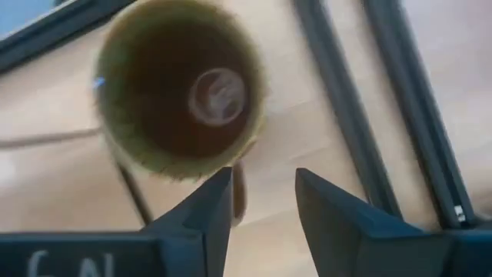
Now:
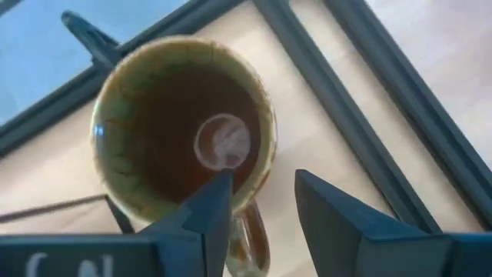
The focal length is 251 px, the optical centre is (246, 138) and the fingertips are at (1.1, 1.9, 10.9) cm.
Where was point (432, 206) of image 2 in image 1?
[397, 184]
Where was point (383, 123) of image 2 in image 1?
[374, 103]
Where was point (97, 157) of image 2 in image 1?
[96, 103]
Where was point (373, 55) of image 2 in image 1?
[382, 32]
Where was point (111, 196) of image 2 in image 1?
[108, 135]
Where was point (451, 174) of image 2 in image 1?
[422, 159]
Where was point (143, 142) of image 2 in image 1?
[140, 92]
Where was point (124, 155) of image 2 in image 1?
[122, 104]
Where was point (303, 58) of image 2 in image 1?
[309, 21]
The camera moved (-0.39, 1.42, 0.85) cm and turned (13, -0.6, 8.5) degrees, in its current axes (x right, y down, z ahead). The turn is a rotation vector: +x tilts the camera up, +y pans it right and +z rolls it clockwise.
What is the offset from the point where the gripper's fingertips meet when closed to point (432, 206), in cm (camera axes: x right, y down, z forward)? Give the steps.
Match in image 1: (397, 184)
Lens distortion: small
Without the rotation = (397, 184) rotated by (-13, 0.6, -8.5) degrees = (420, 221)
Disparity in y = 221 - 206 = 15 px
Pixels from centre = 221 - 138 = 83 px
Depth = (focal length × move down - pixels from centre × move ahead) / disparity = (251 × 1.42 - 83 × 0.85) / 15 = (356.42 - 70.55) / 15 = 285.87 / 15 = 19.1 cm
Right of the camera ≈ 14.4 cm
Down from the camera ≈ 5.2 cm
From the fingertips = (right, down, depth) - fingertips = (14.4, 5.2, 19.1) - (1.1, 1.9, 10.9) = (13.3, 3.3, 8.2) cm
Would the fingertips close on that exact spot? no
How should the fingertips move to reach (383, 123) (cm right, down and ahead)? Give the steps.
Match in image 1: (374, 103)
Lens distortion: small
Without the rotation = (374, 103) rotated by (-13, 0.6, -8.5) degrees = (373, 141)
Disparity in y = 141 - 123 = 18 px
Pixels from centre = 141 - 138 = 3 px
Depth = (focal length × move down - pixels from centre × move ahead) / disparity = (251 × 1.42 - 3 × 0.85) / 18 = (356.42 - 2.55) / 18 = 353.87 / 18 = 19.7 cm
Right of the camera = (x - centre x) × depth / focal length = (383 - 246) × 19.7 / 251 = 10.8 cm
Down from the camera = (y - centre y) × depth / focal length = (123 - 138) × 19.7 / 251 = -1.2 cm
From the fingertips = (right, down, depth) - fingertips = (10.8, -1.2, 19.7) - (1.1, 1.9, 10.9) = (9.7, -3.1, 8.8) cm
Would the fingertips close on that exact spot? no
